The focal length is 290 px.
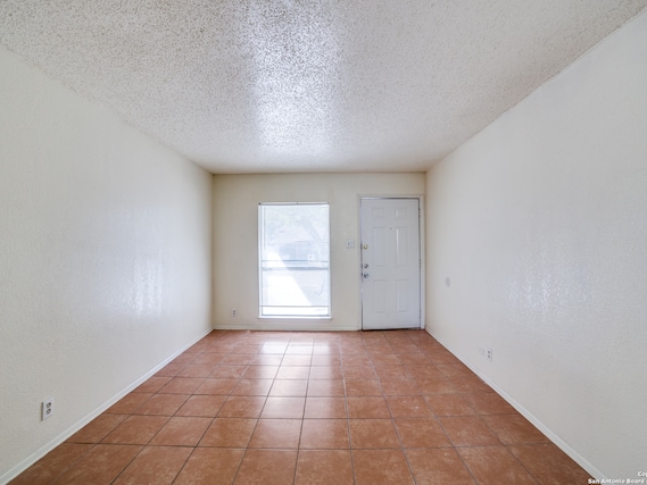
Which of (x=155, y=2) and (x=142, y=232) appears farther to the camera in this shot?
(x=142, y=232)

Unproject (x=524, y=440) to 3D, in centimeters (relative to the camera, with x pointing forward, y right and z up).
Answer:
(195, 136, -134)

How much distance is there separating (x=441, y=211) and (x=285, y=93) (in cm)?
265

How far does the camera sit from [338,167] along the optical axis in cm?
414

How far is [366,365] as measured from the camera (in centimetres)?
318

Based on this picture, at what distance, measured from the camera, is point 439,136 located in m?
3.01

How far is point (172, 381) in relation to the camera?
281cm

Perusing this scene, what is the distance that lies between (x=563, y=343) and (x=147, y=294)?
3.45m

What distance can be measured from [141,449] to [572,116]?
137 inches

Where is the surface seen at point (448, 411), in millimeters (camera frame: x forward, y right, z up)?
(2290, 995, -1350)

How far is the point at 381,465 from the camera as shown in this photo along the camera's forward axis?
1.74m

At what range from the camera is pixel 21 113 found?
168cm

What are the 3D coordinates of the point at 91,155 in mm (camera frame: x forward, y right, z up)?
(2189, -1784, 672)

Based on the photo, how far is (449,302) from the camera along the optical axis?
361 centimetres

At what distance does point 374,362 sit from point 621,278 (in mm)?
2317

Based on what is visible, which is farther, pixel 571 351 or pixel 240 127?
pixel 240 127

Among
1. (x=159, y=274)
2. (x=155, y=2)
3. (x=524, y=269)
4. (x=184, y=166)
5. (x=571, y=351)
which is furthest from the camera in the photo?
(x=184, y=166)

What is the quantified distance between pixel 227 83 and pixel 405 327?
13.1ft

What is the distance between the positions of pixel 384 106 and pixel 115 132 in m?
2.28

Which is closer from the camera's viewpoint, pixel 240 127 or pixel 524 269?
pixel 524 269

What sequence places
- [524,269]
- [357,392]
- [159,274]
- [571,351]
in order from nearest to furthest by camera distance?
[571,351] < [524,269] < [357,392] < [159,274]

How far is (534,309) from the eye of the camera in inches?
82.2

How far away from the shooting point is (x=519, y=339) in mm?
2262
